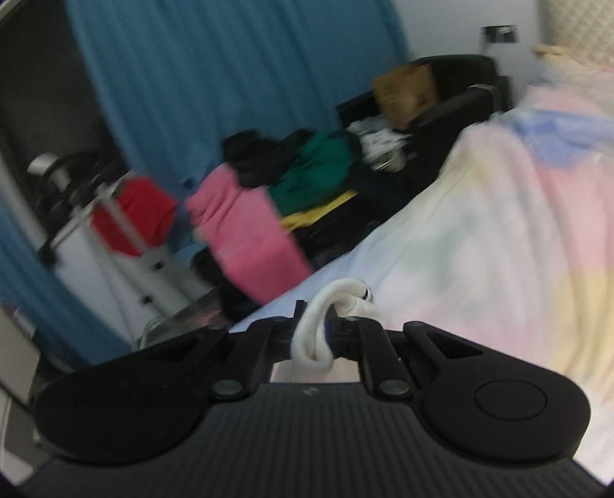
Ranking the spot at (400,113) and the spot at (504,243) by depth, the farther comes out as the spot at (400,113).
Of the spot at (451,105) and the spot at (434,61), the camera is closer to the spot at (451,105).
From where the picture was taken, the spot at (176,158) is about 1.2 m away.
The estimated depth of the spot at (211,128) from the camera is 1.2 m.
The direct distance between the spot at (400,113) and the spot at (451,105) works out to 0.4 m.
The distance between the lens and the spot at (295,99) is 1.3 m.
